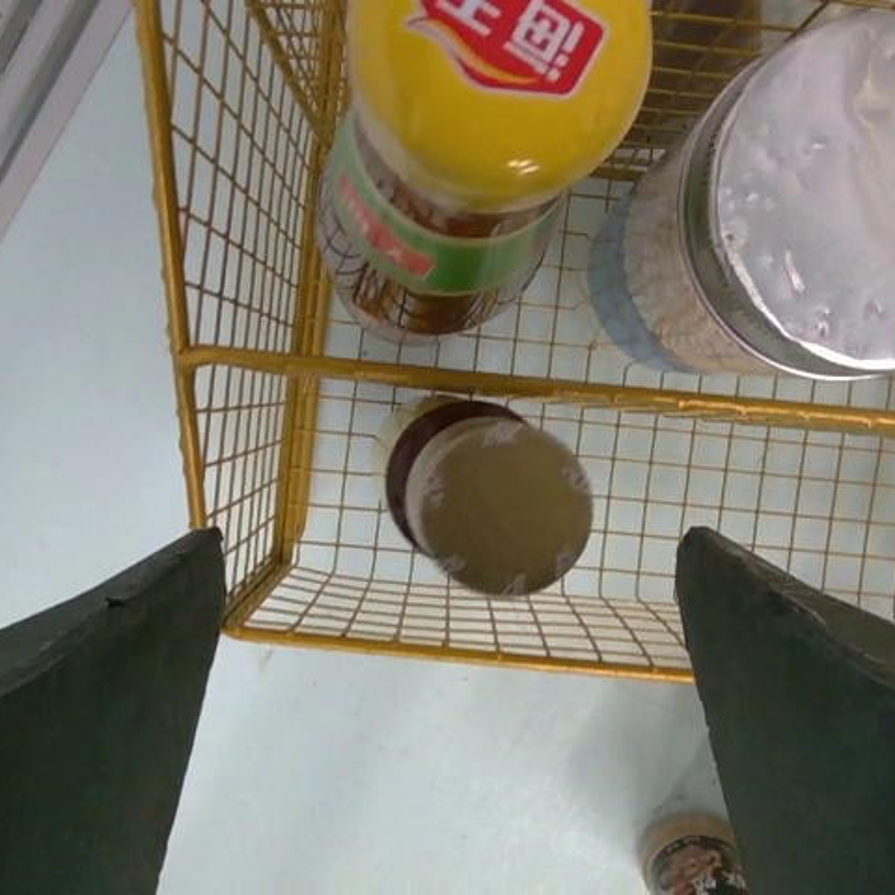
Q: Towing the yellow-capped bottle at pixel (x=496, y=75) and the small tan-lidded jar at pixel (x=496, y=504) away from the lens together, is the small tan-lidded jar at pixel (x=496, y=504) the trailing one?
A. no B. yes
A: A. no
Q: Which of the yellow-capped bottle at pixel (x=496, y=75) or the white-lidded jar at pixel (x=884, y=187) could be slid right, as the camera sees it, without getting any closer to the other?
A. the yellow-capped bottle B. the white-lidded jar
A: B. the white-lidded jar
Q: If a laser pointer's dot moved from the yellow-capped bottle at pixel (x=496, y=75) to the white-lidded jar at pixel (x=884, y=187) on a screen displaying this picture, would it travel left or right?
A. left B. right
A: B. right
